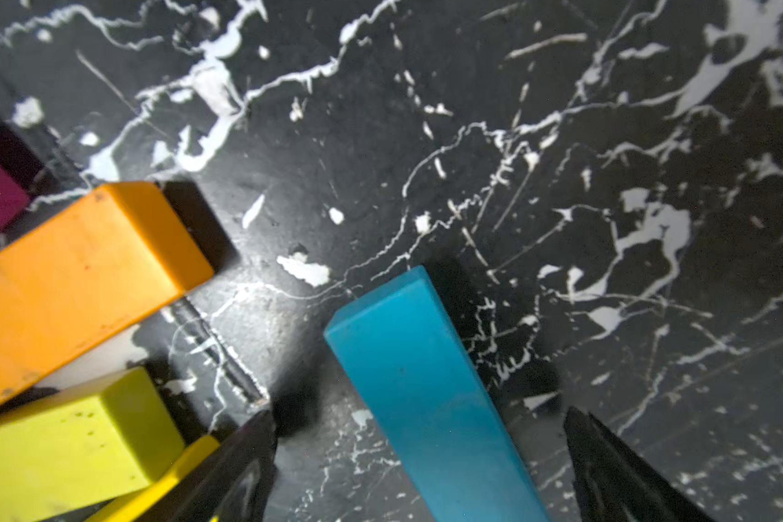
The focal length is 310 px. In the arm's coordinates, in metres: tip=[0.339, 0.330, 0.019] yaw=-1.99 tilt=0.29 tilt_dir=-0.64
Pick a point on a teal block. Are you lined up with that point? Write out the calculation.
Teal block: at (424, 391)
Spot straight below the gripper: (425, 426)
Gap right in the picture ≈ -0.001 m
Gap up in the picture ≈ 0.019 m
Picture right, in the arm's axes = (cos(yaw), sin(yaw)) = (cos(-1.99), sin(-1.99)) = (-0.407, -0.913)
Picture up, in the arm's axes = (-sin(yaw), cos(yaw)) = (0.913, -0.407)
Move = gap right · picture right + gap up · picture up = -0.001 · (-0.407, -0.913) + 0.019 · (0.913, -0.407) = (0.018, -0.007) m
Goal = tip + move = (0.339, 0.330) + (0.018, -0.007) = (0.357, 0.323) m
Length of the move = √(0.018² + (-0.007)²) = 0.019 m
Lined up (within 0.02 m)? 0.019 < 0.02, so yes
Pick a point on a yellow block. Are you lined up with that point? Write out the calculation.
Yellow block: at (76, 442)
Spot straight below the gripper: (425, 426)
Gap right in the picture ≈ -0.094 m
Gap up in the picture ≈ 0.005 m, ignoring height (the point only appears below the landing spot because of the viewpoint)
Picture right, in the arm's axes = (cos(yaw), sin(yaw)) = (cos(-1.99), sin(-1.99)) = (-0.407, -0.913)
Picture up, in the arm's axes = (-sin(yaw), cos(yaw)) = (0.913, -0.407)
Move = gap right · picture right + gap up · picture up = -0.094 · (-0.407, -0.913) + 0.005 · (0.913, -0.407) = (0.043, 0.084) m
Goal = tip + move = (0.339, 0.330) + (0.043, 0.084) = (0.382, 0.414) m
Length of the move = √(0.043² + 0.084²) = 0.094 m
Lined up (within 0.02 m)? 0.094 ≥ 0.02, so no
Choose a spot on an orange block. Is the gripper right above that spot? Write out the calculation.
Orange block: at (90, 276)
Spot straight below the gripper: (425, 426)
Gap right in the picture ≈ -0.082 m
Gap up in the picture ≈ 0.048 m
Picture right, in the arm's axes = (cos(yaw), sin(yaw)) = (cos(-1.99), sin(-1.99)) = (-0.407, -0.913)
Picture up, in the arm's axes = (-sin(yaw), cos(yaw)) = (0.913, -0.407)
Move = gap right · picture right + gap up · picture up = -0.082 · (-0.407, -0.913) + 0.048 · (0.913, -0.407) = (0.077, 0.055) m
Goal = tip + move = (0.339, 0.330) + (0.077, 0.055) = (0.416, 0.385) m
Length of the move = √(0.077² + 0.055²) = 0.095 m
Lined up (within 0.02 m)? 0.095 ≥ 0.02, so no
